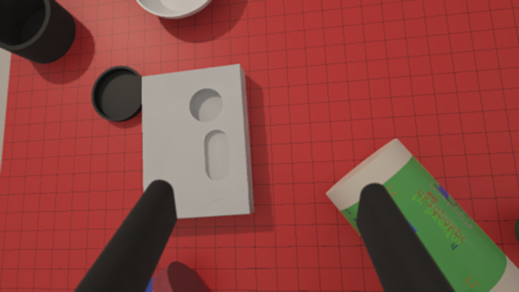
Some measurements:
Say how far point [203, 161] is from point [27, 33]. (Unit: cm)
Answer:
approx. 24.9 centimetres
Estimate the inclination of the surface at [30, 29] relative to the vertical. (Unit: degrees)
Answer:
approx. 90°
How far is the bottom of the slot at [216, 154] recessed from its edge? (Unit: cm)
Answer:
approx. 0.4 centimetres
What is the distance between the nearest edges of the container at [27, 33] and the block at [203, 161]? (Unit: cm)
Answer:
approx. 10.4 centimetres
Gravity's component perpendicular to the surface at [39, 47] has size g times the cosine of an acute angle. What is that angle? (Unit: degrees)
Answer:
approx. 88°
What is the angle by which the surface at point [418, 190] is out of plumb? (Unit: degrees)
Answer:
approx. 68°
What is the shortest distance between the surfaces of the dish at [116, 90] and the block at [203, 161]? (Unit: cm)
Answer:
approx. 0.5 centimetres
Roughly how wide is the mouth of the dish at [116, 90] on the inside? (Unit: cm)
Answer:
approx. 5.0 centimetres
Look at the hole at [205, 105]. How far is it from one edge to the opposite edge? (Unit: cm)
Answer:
approx. 3.0 centimetres
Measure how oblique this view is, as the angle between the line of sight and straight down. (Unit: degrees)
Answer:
approx. 11°
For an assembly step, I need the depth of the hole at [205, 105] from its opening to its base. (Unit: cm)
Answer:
approx. 0.8 centimetres
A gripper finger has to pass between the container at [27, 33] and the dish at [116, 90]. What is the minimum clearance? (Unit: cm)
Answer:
approx. 5.4 centimetres
